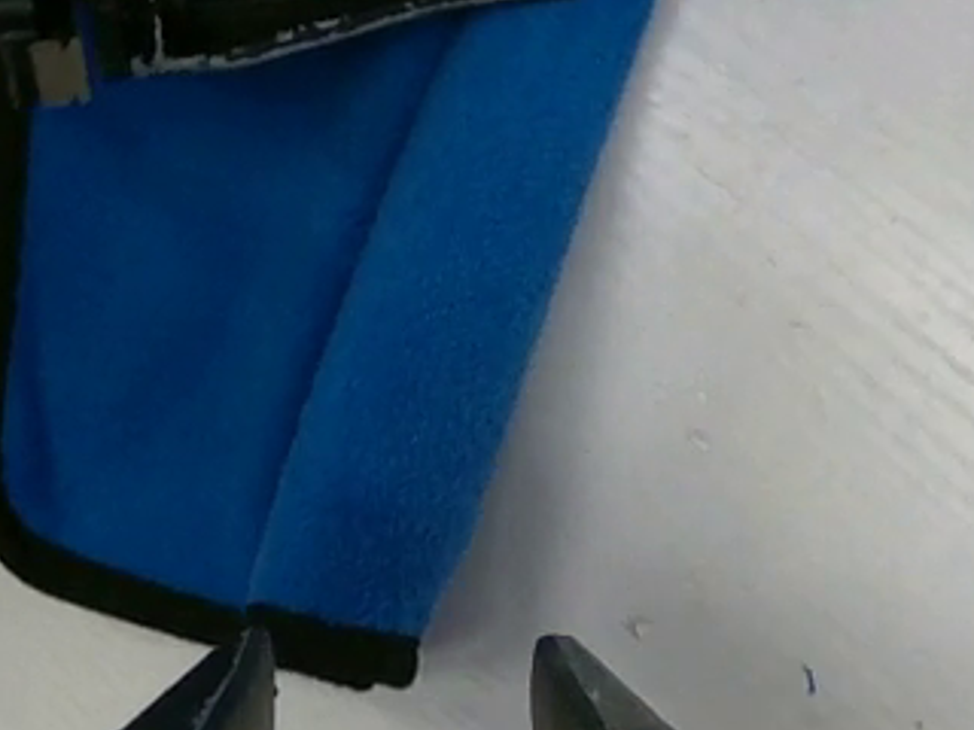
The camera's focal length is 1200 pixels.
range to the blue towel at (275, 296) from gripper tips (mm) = 95
